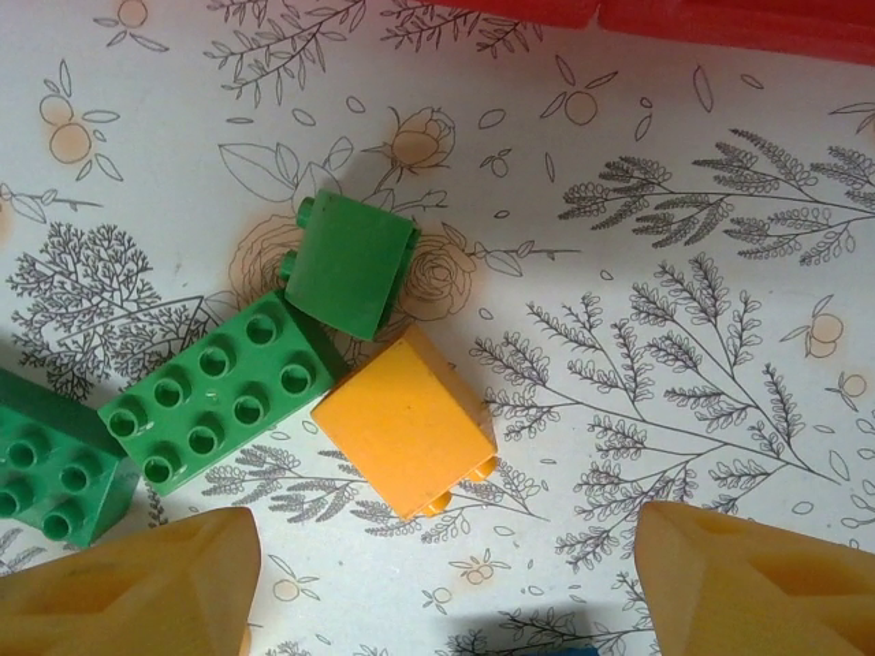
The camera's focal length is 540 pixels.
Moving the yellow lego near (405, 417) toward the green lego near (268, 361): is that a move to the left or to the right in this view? left
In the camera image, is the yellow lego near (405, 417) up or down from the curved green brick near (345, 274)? down
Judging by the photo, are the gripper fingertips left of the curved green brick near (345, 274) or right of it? right
